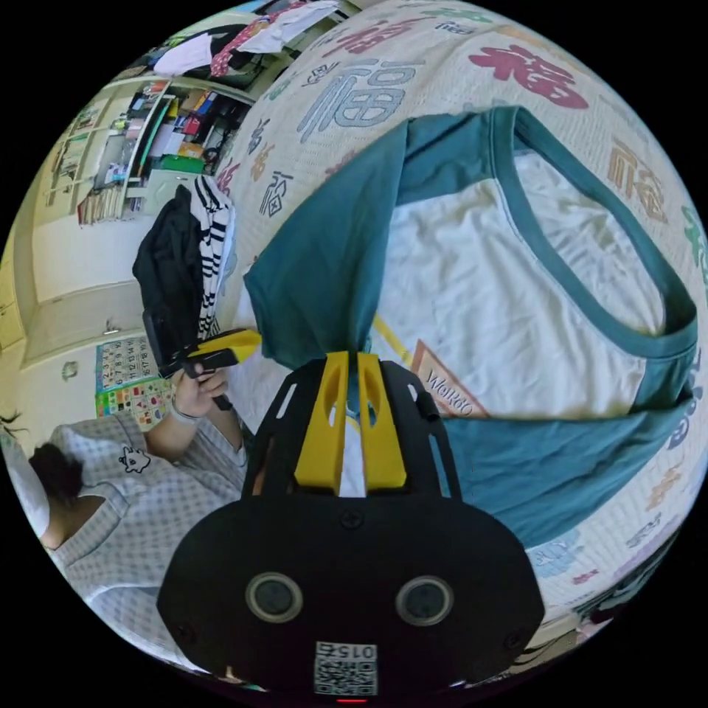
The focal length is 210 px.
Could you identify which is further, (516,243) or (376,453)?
(516,243)

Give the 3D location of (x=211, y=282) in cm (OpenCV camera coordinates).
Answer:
(-27.2, -14.0, 32.1)

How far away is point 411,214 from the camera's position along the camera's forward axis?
0.426 ft

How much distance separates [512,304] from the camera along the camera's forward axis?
10.7 centimetres

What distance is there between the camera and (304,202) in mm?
168

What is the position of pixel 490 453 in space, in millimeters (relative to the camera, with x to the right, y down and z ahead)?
(102, 73, 126)

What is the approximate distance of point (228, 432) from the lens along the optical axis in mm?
453

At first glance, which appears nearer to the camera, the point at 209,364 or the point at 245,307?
the point at 209,364

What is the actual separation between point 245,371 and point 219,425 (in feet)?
0.814

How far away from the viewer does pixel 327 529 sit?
0.135ft

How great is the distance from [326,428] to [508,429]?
12.8 centimetres

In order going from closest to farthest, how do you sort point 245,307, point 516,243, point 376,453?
point 376,453 → point 516,243 → point 245,307

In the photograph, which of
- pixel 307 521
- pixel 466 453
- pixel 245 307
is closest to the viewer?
pixel 307 521

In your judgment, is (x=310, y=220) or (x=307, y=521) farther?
(x=310, y=220)

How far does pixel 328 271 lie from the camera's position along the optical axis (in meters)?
0.173

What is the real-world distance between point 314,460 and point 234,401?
1.293ft

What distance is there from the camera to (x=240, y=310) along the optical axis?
299 mm

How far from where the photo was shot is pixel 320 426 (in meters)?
0.075

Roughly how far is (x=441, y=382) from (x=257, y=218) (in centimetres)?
30.4

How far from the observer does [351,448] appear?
210 millimetres

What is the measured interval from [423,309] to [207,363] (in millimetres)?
264

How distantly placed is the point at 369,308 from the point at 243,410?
0.331 m

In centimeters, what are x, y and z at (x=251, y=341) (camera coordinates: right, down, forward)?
(-13.5, -2.0, 24.7)
